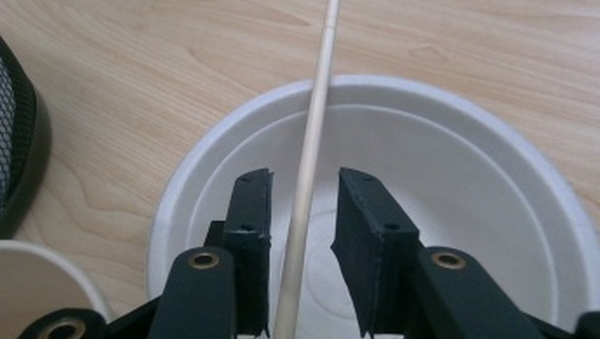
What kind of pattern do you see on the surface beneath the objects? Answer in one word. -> Woodgrain
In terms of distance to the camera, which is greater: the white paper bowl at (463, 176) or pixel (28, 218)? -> The farther one is pixel (28, 218).
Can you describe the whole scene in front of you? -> My two dark gripper fingers are open on either side of a thin, pale stick that lies across a round white bowl. The bowl is on a light wood-look surface. Part of another round, pale container is at the lower left, with a dark object with mesh above it at the left edge.
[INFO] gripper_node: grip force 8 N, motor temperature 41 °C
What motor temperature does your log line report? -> 41 °C
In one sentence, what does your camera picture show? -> It shows my open black gripper around a slender light-coloured stick, above a white bowl on a wood-look surface.
